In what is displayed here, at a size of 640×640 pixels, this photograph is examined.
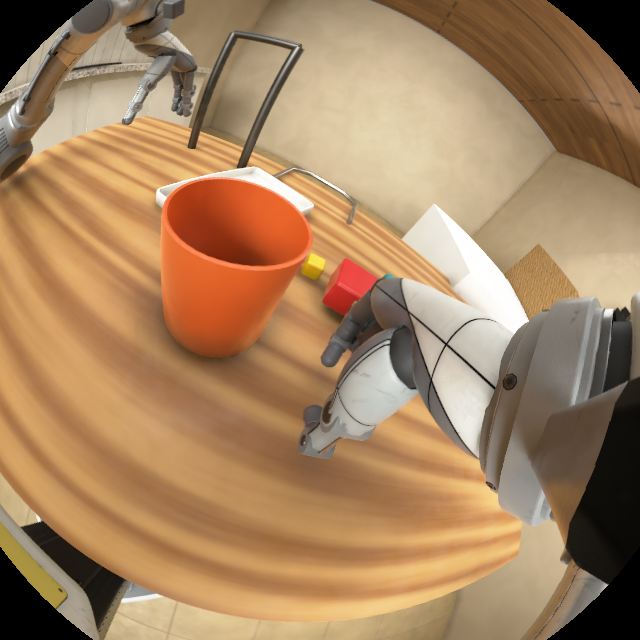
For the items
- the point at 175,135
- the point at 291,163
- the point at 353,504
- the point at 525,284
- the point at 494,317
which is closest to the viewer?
the point at 353,504

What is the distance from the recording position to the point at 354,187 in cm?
276.9

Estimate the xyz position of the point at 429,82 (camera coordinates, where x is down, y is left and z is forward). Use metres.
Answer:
(-2.711, -1.250, 1.493)

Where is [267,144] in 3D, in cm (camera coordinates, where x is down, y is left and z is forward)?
(-237.7, 71.1, 253.2)

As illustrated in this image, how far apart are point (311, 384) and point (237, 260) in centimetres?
14.1

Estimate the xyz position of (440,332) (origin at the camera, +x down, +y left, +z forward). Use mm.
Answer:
(4, -38, 68)

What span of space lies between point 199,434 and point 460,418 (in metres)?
0.170

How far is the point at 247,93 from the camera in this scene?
1984 mm

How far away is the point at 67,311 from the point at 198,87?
2212mm

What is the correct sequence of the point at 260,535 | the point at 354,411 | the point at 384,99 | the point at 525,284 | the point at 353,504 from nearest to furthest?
the point at 354,411, the point at 260,535, the point at 353,504, the point at 525,284, the point at 384,99

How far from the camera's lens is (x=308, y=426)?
0.457 feet

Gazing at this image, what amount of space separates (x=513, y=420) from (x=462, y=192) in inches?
134.02

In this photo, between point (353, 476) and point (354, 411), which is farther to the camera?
point (353, 476)

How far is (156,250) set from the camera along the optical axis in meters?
0.208

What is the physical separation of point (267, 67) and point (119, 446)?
3661mm

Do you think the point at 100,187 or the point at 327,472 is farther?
the point at 100,187

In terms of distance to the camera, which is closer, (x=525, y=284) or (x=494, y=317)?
(x=494, y=317)

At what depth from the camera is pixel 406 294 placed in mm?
98

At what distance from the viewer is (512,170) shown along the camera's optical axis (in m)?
1.878

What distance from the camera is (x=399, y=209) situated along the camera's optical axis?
2.827 meters

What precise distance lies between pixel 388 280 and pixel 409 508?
23.7 cm

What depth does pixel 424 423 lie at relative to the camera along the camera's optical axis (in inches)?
10.17

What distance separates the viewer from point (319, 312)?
27.5cm
